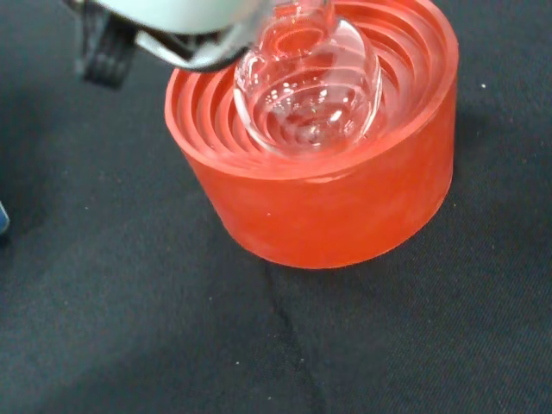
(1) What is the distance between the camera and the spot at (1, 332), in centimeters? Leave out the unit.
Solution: 19.6
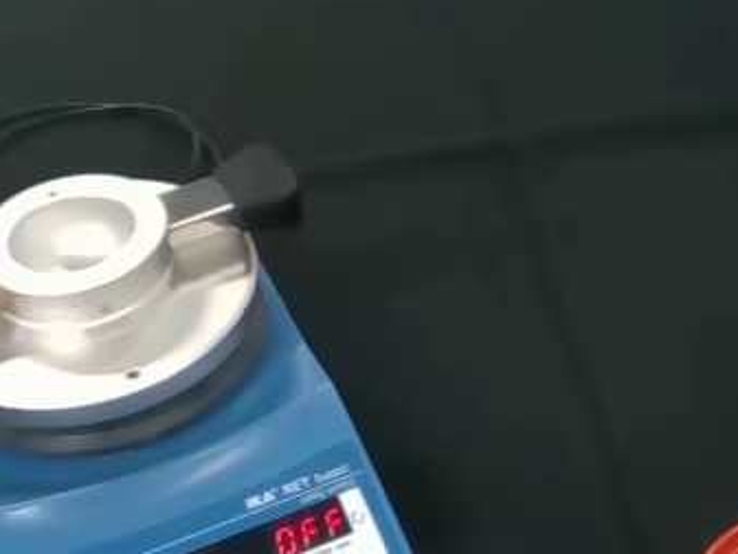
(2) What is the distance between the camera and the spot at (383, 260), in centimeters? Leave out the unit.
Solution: 69.9
